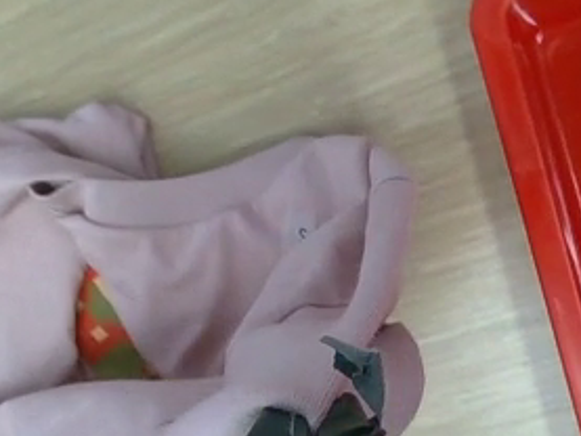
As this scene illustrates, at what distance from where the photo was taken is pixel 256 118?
0.417 meters

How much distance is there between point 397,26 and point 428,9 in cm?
1.6

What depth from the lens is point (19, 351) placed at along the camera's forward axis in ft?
1.430

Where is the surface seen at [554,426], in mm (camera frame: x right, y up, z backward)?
(127, -100, -382)

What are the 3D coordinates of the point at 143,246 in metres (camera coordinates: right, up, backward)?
(-0.069, -0.014, -0.392)

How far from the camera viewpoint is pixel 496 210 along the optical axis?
38.4 cm

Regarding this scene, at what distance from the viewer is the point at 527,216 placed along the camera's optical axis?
1.013 ft

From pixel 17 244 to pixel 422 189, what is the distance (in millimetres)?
205

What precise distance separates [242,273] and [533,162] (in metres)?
0.146

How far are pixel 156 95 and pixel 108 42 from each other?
0.037 metres

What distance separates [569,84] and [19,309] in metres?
0.291

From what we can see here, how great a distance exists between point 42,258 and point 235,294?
105 mm

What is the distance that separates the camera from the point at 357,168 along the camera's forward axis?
34.0cm

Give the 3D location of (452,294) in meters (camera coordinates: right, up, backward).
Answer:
(0.078, -0.037, -0.393)

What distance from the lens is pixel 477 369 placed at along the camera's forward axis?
1.284 ft

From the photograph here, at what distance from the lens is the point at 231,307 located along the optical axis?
392 millimetres

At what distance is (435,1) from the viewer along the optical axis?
386 mm

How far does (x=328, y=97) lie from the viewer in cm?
40.5

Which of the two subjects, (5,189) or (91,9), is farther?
(91,9)

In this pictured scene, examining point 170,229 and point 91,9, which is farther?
point 91,9

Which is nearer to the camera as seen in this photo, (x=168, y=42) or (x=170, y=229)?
(x=170, y=229)
